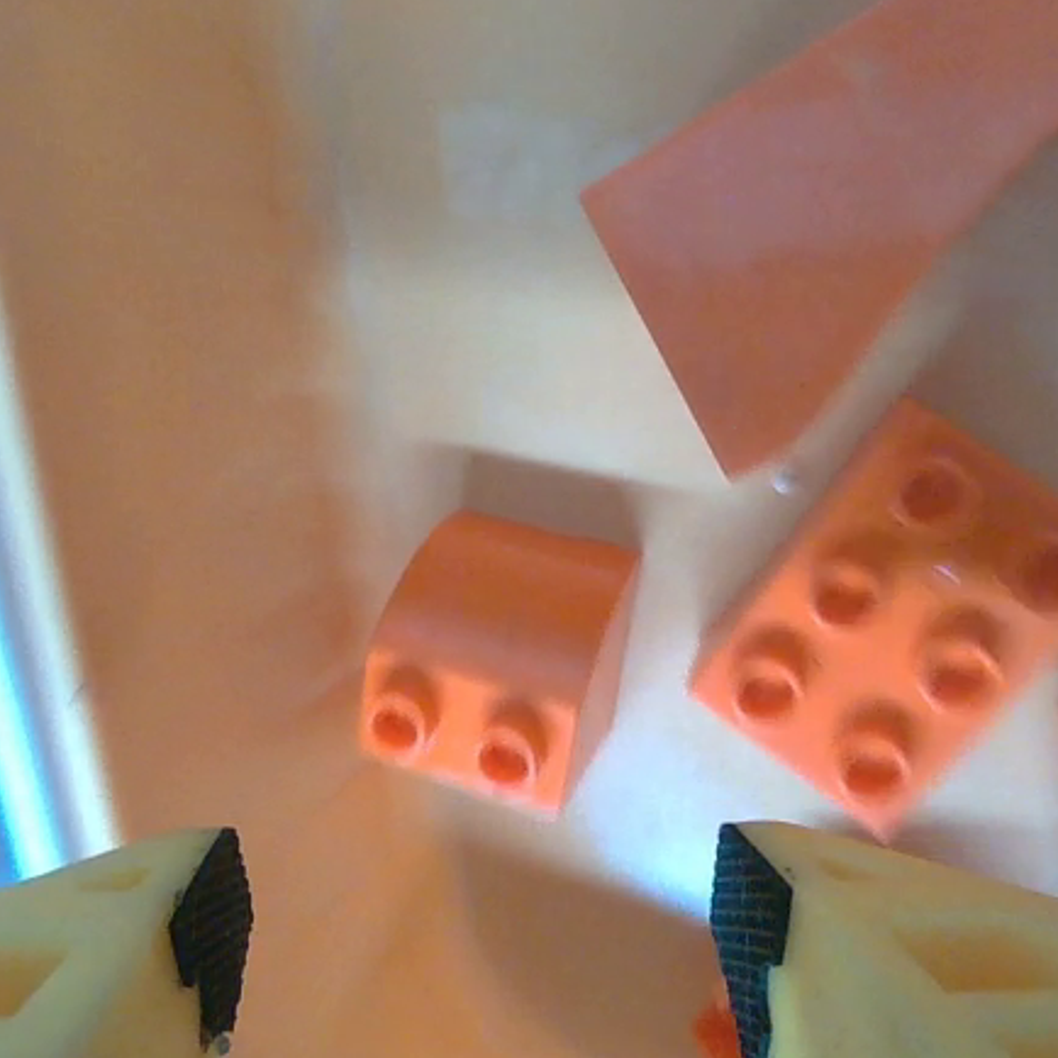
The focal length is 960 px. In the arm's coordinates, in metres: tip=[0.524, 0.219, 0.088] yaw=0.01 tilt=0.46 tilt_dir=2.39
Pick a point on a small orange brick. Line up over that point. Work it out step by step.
Small orange brick: pixel (500, 654)
Going straight down, the gripper lands at: (570, 741)
Error right in the picture ~ -0.010 m
Error up in the picture ~ 0.010 m
Picture right, in the arm's axes = (cos(yaw), sin(yaw)) = (cos(0.01), sin(0.01)) = (1.000, 0.010)
Picture up, in the arm's axes = (-sin(yaw), cos(yaw)) = (-0.010, 1.000)
Move = error right * picture right + error up * picture up = -0.010 * (1.000, 0.010) + 0.010 * (-0.010, 1.000) = (-0.010, 0.010) m
Target = tip + move = (0.524, 0.219) + (-0.010, 0.010) = (0.514, 0.229) m
Distance to move = sqrt((-0.010)**2 + 0.010**2) = 0.014 m
Lined up before the move (within 0.02 m)? 0.014 < 0.02, so yes
